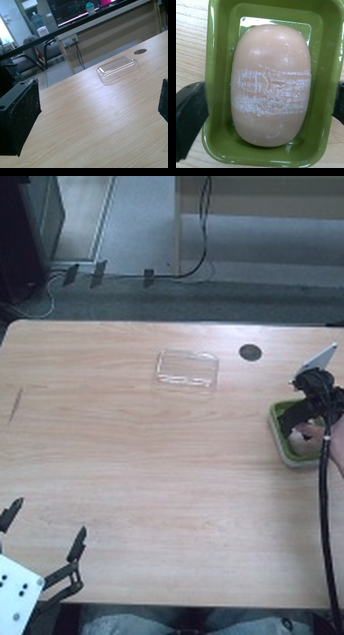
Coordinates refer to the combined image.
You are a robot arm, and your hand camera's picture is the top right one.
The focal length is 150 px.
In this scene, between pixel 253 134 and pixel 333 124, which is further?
pixel 333 124

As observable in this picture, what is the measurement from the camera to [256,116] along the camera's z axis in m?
0.091

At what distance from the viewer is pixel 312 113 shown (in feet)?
0.413

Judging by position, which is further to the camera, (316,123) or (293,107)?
(316,123)

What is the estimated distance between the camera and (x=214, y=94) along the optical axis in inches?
3.65

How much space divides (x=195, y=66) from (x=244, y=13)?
66 millimetres

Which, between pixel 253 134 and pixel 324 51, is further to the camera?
pixel 324 51

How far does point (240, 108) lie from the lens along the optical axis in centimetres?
9.2

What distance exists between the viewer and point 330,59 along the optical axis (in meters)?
0.109

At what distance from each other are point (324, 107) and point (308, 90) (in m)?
0.018

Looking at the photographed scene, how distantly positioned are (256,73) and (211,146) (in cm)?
5.4

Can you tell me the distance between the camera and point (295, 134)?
9.8 centimetres

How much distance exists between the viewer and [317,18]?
0.340ft

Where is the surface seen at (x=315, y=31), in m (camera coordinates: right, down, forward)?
(0.040, -0.038, 0.108)

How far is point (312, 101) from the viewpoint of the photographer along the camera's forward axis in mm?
128

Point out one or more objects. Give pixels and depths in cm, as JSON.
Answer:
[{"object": "green soap dish", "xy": [219, 70], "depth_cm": 9.6}]

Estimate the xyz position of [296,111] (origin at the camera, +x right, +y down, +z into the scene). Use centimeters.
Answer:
(2.2, 1.7, 9.2)

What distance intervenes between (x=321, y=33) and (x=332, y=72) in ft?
0.102
